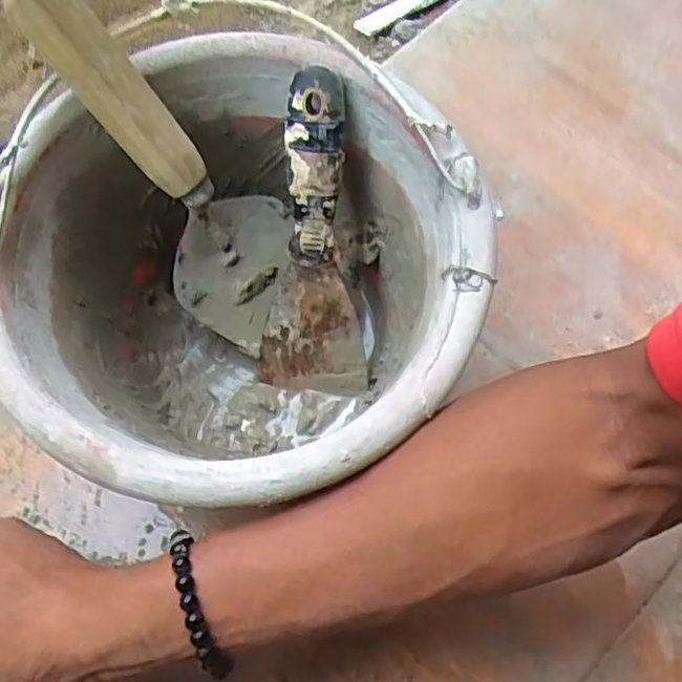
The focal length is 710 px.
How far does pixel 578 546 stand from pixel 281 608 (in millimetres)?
126

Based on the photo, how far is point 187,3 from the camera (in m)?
0.39

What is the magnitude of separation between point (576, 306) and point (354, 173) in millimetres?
192

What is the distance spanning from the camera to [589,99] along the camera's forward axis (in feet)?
1.85

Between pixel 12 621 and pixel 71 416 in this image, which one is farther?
pixel 71 416

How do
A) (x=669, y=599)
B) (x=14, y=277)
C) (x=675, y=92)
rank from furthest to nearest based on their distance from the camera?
(x=675, y=92) → (x=669, y=599) → (x=14, y=277)

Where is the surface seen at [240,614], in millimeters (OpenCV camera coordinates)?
(-41, 112, 293)

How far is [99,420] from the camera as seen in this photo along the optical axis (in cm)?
33.6

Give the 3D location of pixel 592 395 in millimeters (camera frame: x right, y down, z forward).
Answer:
(103, 22, 293)

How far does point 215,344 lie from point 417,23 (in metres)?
0.34

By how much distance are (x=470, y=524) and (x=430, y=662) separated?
0.16 metres

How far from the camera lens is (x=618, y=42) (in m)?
0.59

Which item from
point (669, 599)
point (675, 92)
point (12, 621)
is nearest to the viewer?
point (12, 621)

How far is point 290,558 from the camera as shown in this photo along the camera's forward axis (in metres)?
0.29

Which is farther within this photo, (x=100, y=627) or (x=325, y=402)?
(x=325, y=402)

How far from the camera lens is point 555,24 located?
589 millimetres

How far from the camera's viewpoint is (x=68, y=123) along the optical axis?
37.7 cm

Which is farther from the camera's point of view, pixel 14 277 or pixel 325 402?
pixel 325 402

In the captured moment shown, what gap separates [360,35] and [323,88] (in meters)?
0.29

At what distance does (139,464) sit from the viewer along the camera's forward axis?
0.30 meters

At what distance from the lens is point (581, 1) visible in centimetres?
60.4

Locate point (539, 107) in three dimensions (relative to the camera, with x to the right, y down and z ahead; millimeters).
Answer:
(157, -184, 563)

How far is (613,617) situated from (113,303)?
0.35 metres
